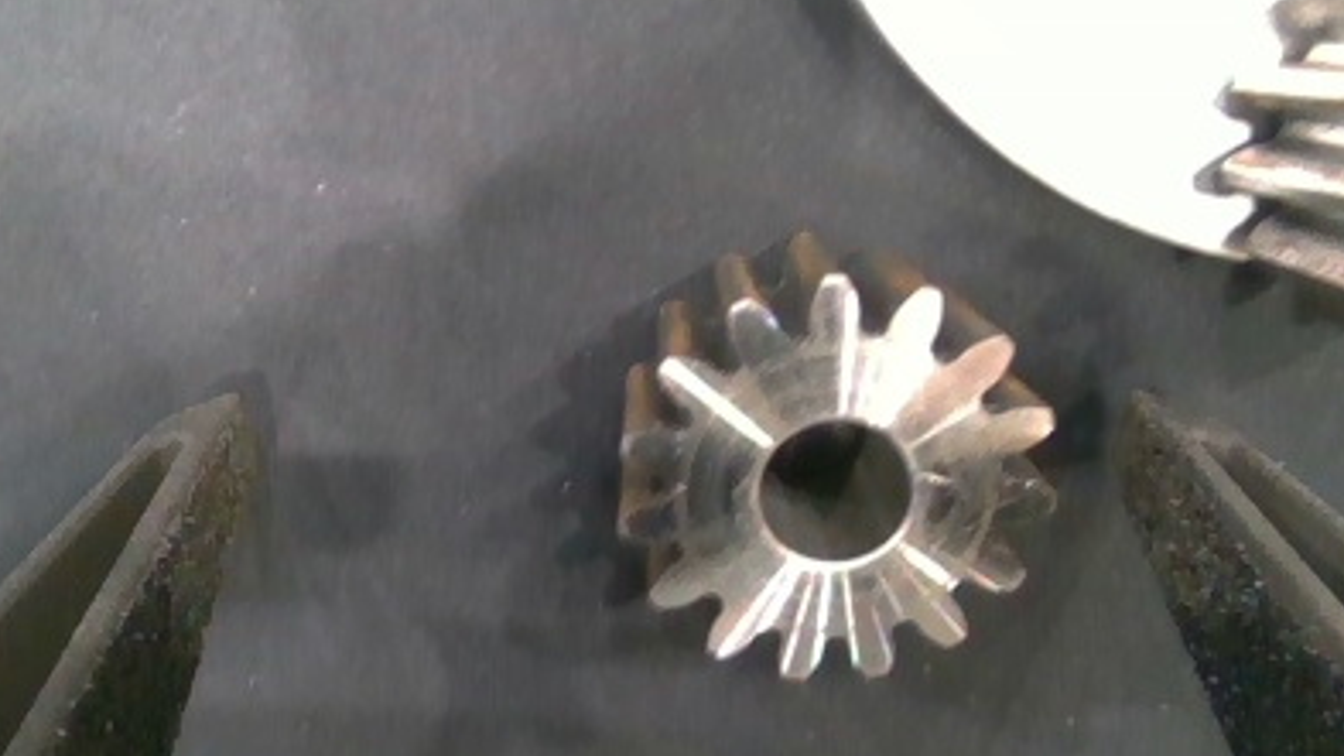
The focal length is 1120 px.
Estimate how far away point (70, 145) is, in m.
0.12
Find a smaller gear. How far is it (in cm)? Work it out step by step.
Position in the image: (757, 484)
Edge pixels: (623, 449), (1033, 469)
Size in pixels = √((1033 - 623)² + (469 - 449)²) = 410 px
Real size ≈ 4.0 cm
Depth = focal length × real size / size in pixels = 1120 × 4.0 / 410 = 10.9 cm
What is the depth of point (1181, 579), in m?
0.11
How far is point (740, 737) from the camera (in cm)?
14.7
